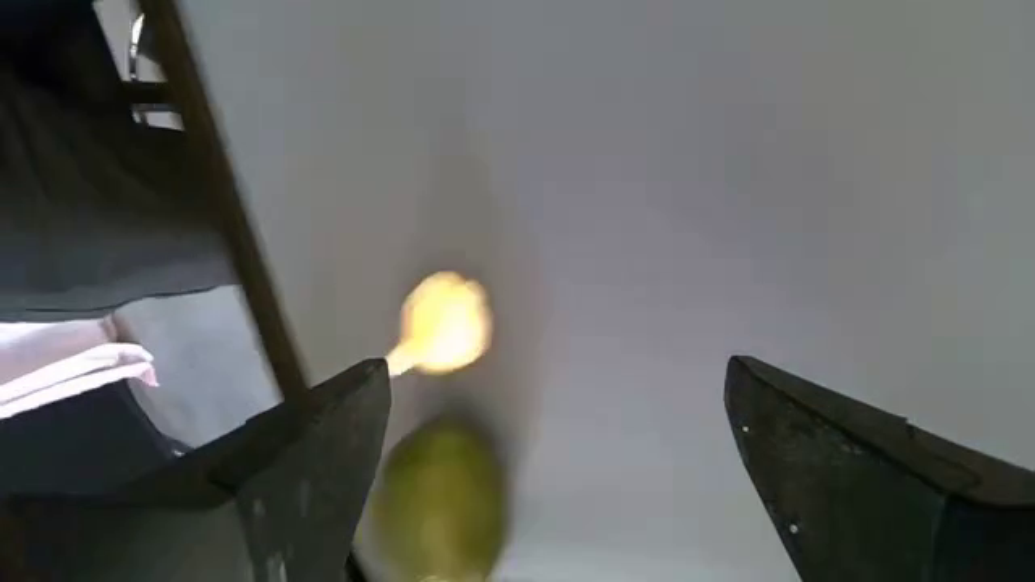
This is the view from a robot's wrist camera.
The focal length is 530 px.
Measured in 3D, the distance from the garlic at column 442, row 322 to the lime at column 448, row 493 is 2.8 inches.
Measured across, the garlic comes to 1.5 inches.
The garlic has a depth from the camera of 8.1 inches.
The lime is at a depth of 8.3 inches.
